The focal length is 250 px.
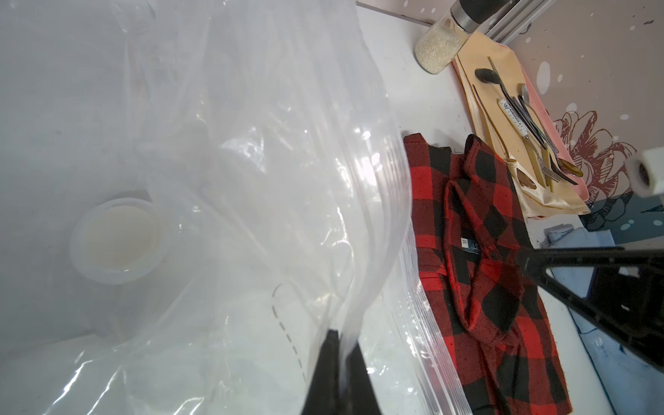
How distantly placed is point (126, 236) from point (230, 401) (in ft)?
0.425

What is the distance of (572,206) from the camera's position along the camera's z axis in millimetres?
457

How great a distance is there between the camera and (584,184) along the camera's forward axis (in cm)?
51.9

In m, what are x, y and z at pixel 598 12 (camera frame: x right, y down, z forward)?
(0.526, -0.360, 0.463)

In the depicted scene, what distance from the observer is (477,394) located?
25.5 centimetres

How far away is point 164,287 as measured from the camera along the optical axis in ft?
0.592

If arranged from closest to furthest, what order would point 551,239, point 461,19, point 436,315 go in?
point 436,315
point 461,19
point 551,239

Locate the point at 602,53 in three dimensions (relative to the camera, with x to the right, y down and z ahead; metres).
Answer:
(0.536, -0.287, 0.469)

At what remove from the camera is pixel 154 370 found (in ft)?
0.543

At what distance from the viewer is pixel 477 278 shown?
280 mm

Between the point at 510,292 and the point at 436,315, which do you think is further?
the point at 510,292

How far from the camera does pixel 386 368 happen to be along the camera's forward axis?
23.2 cm

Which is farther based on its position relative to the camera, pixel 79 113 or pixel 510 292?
pixel 510 292

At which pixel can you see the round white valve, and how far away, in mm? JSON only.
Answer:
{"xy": [116, 239], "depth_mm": 177}

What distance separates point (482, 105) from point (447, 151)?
0.692ft

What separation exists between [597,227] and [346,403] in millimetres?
723

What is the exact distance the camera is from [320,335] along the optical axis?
21.7 cm

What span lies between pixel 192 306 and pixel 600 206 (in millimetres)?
744
